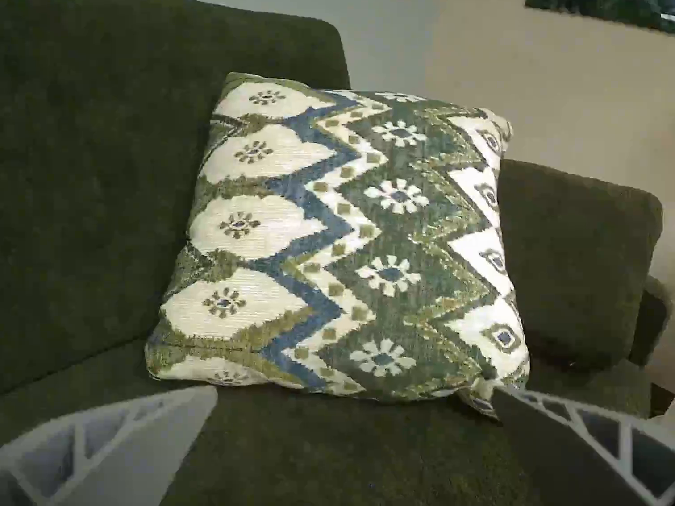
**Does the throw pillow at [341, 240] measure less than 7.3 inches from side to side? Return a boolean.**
false

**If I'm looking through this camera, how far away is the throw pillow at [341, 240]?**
16.4 inches

